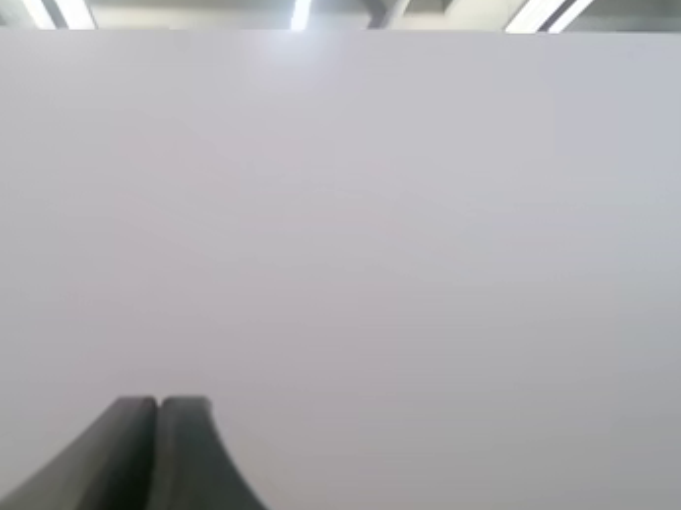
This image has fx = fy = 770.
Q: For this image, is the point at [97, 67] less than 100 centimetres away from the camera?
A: yes
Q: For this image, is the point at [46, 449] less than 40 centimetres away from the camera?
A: no
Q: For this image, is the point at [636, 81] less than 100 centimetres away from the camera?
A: yes
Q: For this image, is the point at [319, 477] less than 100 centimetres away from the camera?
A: yes
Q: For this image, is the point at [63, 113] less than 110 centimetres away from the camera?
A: yes
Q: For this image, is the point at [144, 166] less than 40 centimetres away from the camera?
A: no
